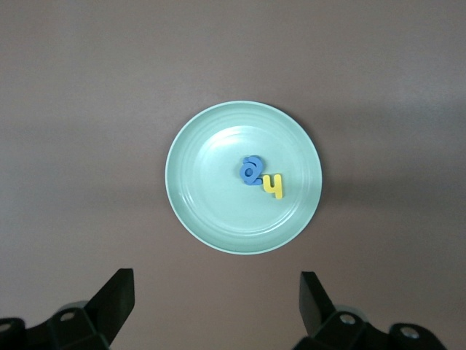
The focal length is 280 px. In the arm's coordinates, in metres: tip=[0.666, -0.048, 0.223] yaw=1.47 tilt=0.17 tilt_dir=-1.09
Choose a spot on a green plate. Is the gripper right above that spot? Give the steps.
Green plate: pixel (231, 215)
Spot straight below the gripper: (250, 194)
Offset right in the picture ≈ -0.026 m
Offset up in the picture ≈ -0.029 m
Picture right, in the arm's axes = (cos(yaw), sin(yaw)) = (cos(1.47), sin(1.47)) = (0.101, 0.995)
Picture up, in the arm's axes = (-sin(yaw), cos(yaw)) = (-0.995, 0.101)
Move = offset right * picture right + offset up * picture up = -0.026 * (0.101, 0.995) + (-0.029) * (-0.995, 0.101) = (0.026, -0.029) m
Goal = tip + move = (0.666, -0.048) + (0.026, -0.029) = (0.692, -0.077) m
Distance to move = sqrt(0.026^2 + (-0.029)^2) = 0.039 m
Lined up (within 0.02 m)? 0.039 >= 0.02, so no
